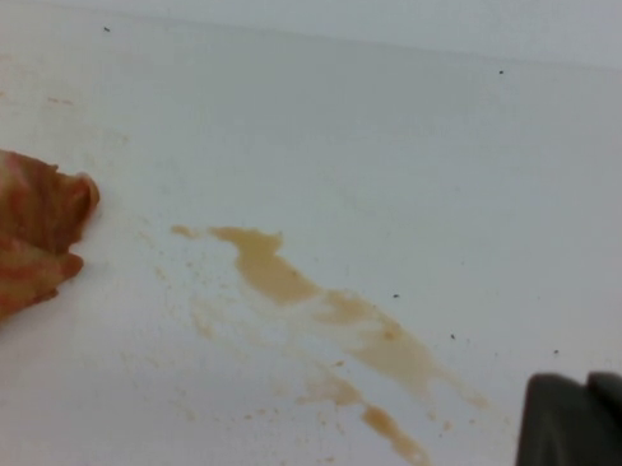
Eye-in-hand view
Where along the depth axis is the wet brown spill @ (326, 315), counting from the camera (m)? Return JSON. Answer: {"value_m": 0.385}
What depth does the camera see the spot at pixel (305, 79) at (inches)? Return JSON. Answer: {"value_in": 21.9}
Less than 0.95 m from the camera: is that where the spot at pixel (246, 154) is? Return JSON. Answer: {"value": true}
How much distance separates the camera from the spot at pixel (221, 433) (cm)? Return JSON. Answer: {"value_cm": 32.2}
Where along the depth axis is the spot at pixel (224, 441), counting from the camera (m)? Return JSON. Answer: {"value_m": 0.320}
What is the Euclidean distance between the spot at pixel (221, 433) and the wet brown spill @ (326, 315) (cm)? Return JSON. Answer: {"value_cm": 8.8}
